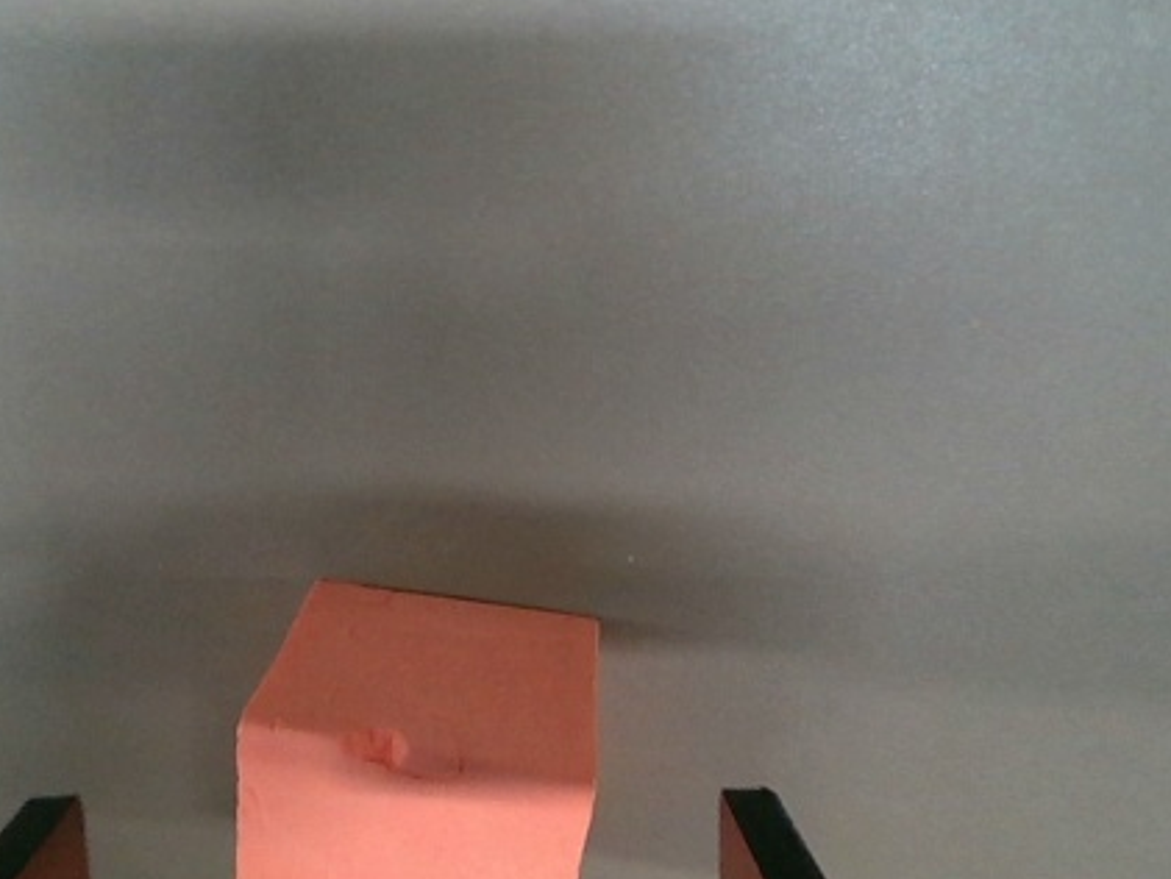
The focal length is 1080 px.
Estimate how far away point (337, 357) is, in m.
0.226
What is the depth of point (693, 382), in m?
0.218
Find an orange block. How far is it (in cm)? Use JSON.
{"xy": [418, 749], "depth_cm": 18.6}
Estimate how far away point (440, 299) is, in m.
0.220
